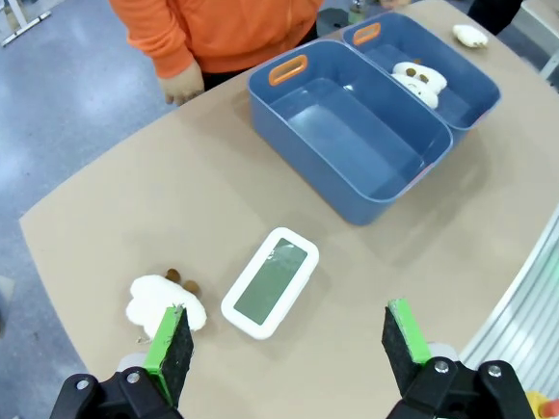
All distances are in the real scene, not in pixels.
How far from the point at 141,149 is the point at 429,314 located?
513 millimetres

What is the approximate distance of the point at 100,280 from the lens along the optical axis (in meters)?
0.445

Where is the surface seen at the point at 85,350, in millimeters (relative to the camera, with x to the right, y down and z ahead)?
(-268, 191, 402)

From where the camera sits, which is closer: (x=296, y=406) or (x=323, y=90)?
(x=296, y=406)

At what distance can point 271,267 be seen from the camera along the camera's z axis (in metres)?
0.423

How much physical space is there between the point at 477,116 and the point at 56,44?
2698mm

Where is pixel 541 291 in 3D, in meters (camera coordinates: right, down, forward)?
(0.594, 0.183, 0.622)

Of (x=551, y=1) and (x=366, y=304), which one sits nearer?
(x=366, y=304)

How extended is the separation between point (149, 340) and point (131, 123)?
5.037 feet

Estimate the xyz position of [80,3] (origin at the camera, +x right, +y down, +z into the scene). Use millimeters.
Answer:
(-1707, -1770, 2274)

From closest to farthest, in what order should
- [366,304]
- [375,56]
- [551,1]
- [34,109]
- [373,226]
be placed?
1. [366,304]
2. [373,226]
3. [375,56]
4. [551,1]
5. [34,109]

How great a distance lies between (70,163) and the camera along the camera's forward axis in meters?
1.570

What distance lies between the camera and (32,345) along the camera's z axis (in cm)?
117.3

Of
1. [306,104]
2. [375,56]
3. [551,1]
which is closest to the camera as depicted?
[306,104]

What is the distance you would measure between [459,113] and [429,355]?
0.641 meters

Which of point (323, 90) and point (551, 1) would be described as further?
point (551, 1)

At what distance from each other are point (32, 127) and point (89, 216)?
173.9cm

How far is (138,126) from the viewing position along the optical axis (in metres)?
1.675

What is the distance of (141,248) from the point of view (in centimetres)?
47.0

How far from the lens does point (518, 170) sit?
0.573m

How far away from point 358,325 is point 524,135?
22.15 inches

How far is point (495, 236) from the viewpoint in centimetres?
50.7

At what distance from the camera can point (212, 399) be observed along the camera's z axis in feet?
1.275
